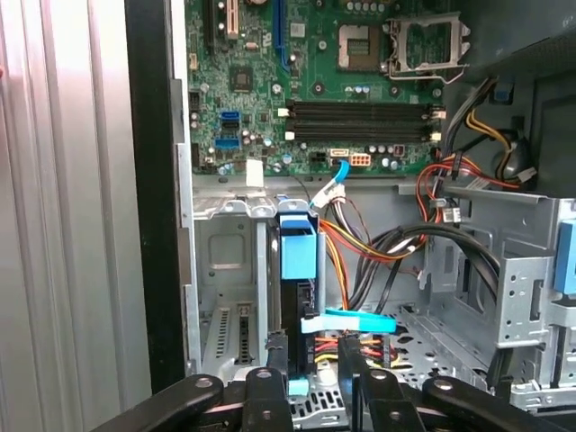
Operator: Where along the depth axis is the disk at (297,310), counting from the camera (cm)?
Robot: Depth: 22.2 cm.
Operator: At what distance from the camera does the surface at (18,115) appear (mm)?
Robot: 323 mm or so.
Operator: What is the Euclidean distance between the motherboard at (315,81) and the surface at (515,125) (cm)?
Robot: The distance is about 22.1 cm.
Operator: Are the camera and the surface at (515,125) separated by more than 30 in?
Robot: no
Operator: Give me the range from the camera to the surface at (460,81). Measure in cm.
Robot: Somewhere near 35.6 cm.
